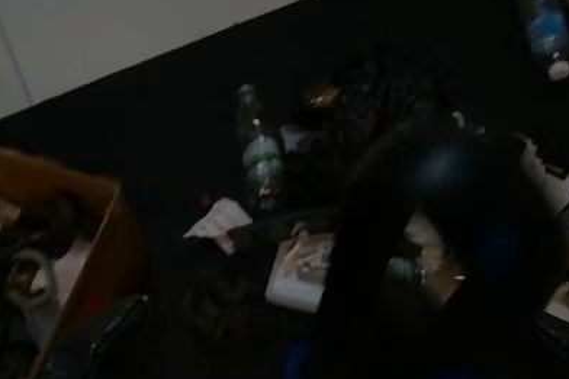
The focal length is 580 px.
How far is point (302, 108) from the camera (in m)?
0.65
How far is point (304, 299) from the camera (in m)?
0.59
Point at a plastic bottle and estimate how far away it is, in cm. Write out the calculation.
Position in the image: (539, 0)
Endpoints: (528, 33), (565, 22)
Size in pixels = sqrt((565 - 528)**2 + (33 - 22)**2) = 39 px
Actual size ~ 4.4 cm
Distance = focal length * actual size / size in pixels = 580 * 4.4 / 39 = 65.4 cm
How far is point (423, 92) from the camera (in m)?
0.61
